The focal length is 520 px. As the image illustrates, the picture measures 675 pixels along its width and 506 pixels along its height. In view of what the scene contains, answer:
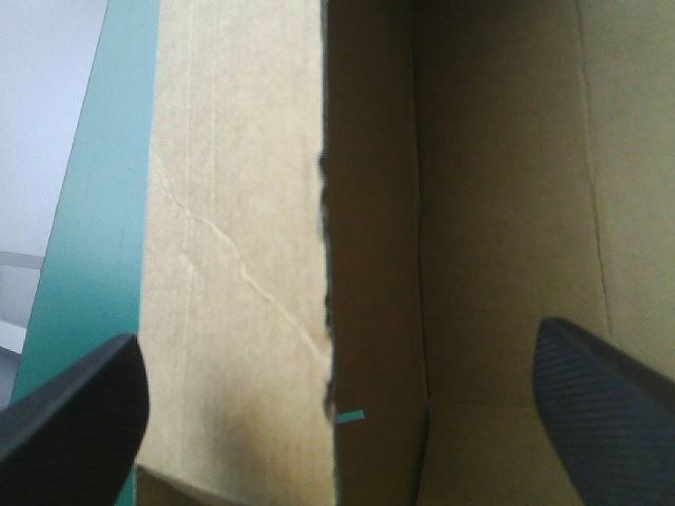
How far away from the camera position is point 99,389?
0.098m

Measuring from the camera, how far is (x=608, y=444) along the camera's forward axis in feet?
0.301

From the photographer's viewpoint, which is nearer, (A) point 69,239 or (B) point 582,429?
(B) point 582,429

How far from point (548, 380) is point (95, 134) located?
1.780ft

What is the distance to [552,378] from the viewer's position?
0.362ft

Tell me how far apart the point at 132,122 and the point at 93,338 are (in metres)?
0.210

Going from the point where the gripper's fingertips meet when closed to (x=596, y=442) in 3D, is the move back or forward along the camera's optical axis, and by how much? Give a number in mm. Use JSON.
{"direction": "back", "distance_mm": 25}

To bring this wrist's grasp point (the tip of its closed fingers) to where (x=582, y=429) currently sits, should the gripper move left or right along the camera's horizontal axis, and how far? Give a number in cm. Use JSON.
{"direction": "right", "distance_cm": 4.6}

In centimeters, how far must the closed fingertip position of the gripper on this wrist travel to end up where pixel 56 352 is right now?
49.9

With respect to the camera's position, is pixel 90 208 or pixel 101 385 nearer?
pixel 101 385

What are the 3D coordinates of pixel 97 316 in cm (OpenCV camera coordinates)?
(-22.3, 8.5, 49.9)

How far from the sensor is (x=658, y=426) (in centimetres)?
7.8

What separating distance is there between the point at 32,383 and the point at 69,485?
0.535 meters

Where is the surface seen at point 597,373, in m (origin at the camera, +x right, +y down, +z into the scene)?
(0.047, 0.026, 0.094)

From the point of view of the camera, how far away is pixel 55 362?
0.522 metres

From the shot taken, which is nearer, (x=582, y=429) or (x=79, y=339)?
(x=582, y=429)

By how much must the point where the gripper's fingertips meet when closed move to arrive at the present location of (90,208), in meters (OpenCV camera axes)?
(-0.250, -0.051, 0.417)

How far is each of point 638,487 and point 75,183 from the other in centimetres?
58.1

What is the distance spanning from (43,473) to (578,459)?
9.4 cm

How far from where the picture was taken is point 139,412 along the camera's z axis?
0.115m

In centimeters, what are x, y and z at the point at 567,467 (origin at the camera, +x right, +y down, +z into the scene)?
(4.7, 4.8, 10.6)

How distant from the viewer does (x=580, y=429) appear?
100 mm

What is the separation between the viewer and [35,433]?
0.079 m

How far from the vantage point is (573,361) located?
0.334 feet
